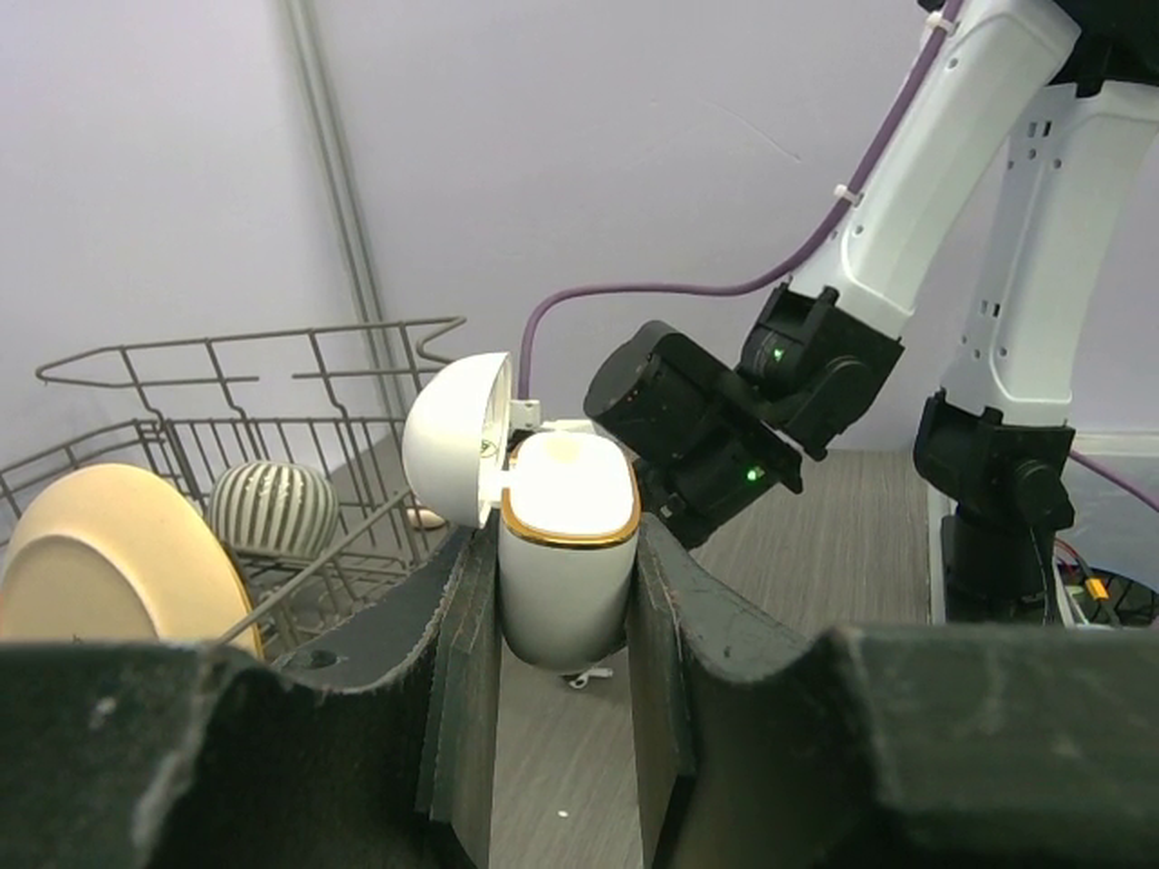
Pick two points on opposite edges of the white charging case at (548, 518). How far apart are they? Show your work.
Actual span ≈ 5.6 cm
Opposite edges: (453, 364), (620, 636)
Span in the image = √((620 - 453)² + (636 - 364)²) = 319 px
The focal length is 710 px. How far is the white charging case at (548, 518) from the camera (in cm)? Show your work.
Depth = focal length × actual span / span in the image = 710 × 5.6 / 319 = 12.5 cm
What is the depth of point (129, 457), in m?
0.719
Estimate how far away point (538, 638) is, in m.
0.113
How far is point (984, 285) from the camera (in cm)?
44.0
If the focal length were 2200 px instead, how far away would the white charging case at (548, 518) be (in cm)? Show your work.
Depth = focal length × actual span / span in the image = 2200 × 5.6 / 319 = 38.6 cm
